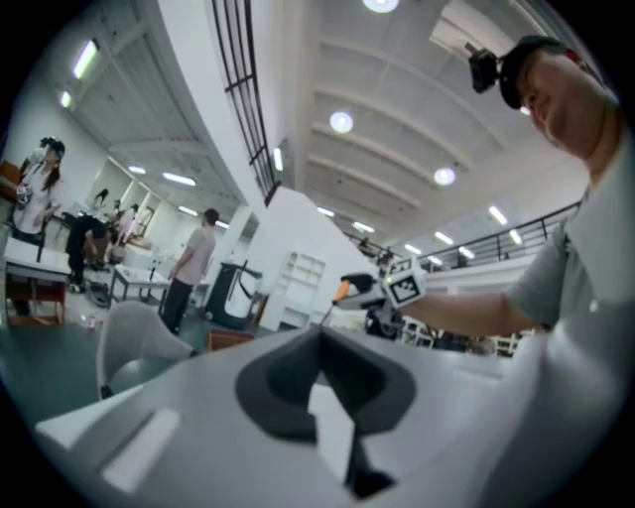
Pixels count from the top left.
Can you tell me which is farther away, the spot at pixel (337, 203) or the spot at pixel (311, 155)?

Looks like the spot at pixel (337, 203).

what's the gap in depth from the spot at pixel (263, 152) to the spot at pixel (330, 273)

Close to 0.98 m.

Is the spot at pixel (309, 132) more than 10 m from where the picture was taken? Return a boolean.

False

What's the distance from my viewpoint to the spot at pixel (347, 150)?

4.96 m, roughly.

